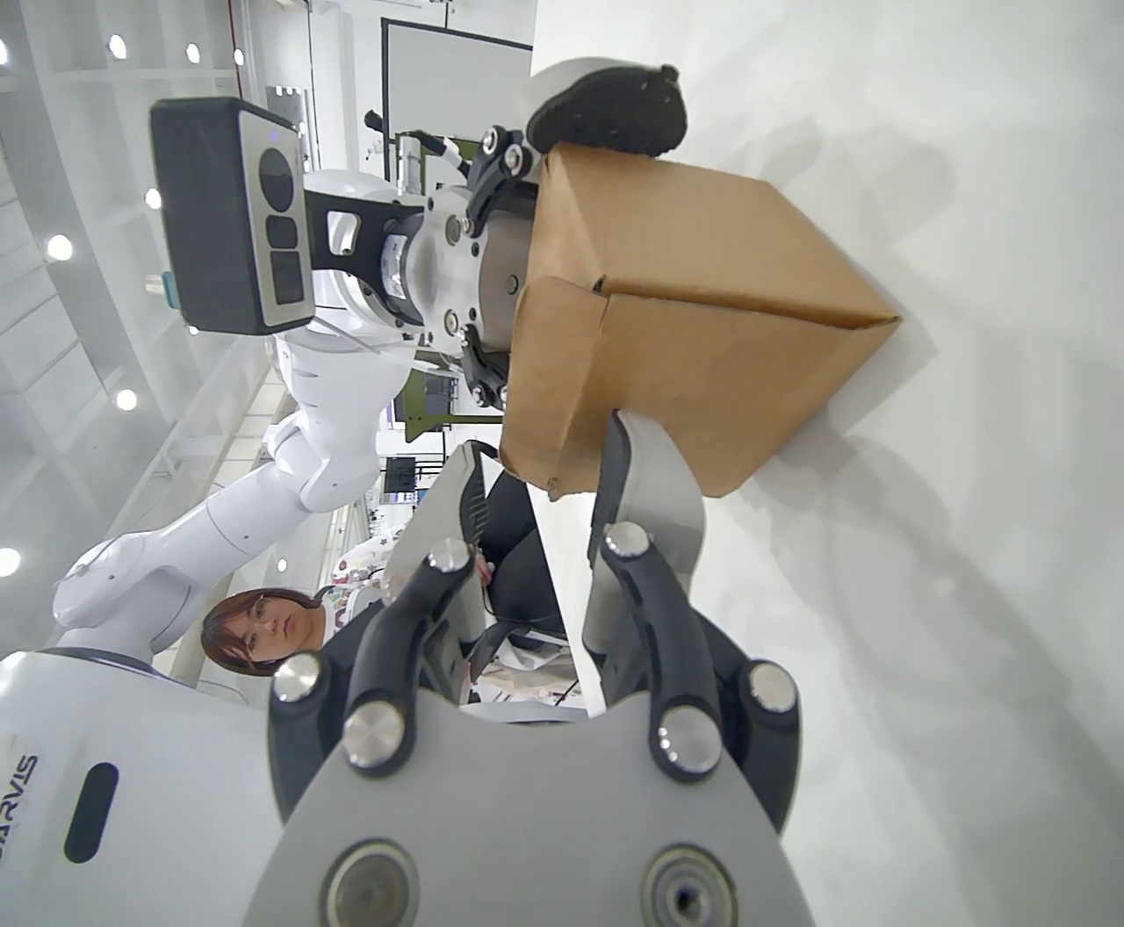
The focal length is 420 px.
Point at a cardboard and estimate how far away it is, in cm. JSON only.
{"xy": [680, 294], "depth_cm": 9.3}
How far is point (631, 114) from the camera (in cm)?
11.7
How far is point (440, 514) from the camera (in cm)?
10.1
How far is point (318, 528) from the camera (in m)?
5.457
